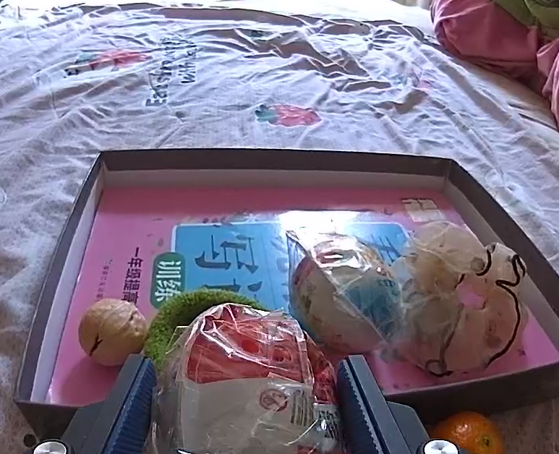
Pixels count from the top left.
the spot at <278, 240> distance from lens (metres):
0.30
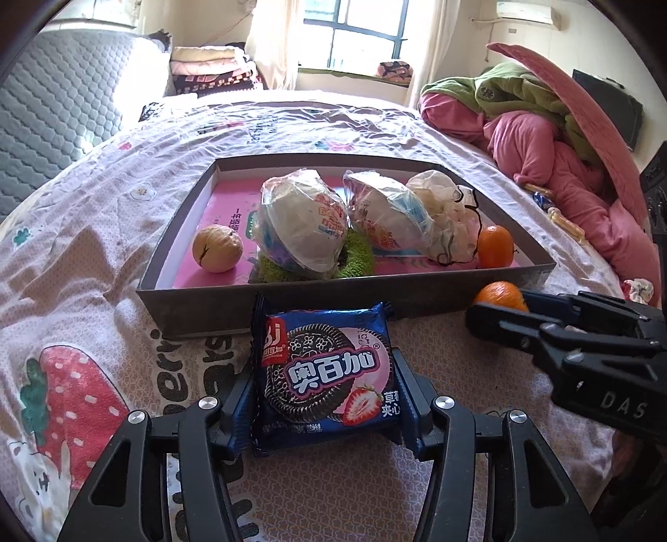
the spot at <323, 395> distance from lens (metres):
0.09
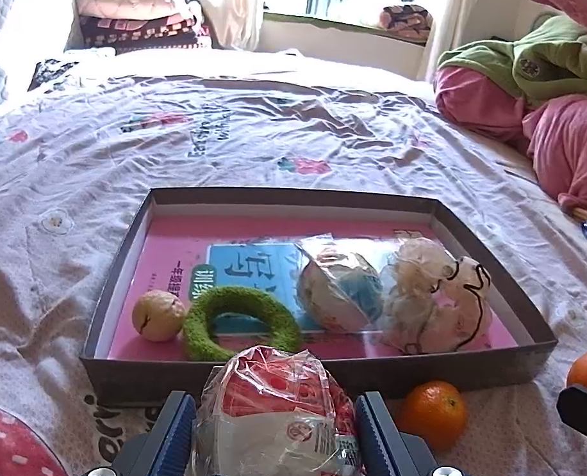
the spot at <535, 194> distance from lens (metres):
0.63
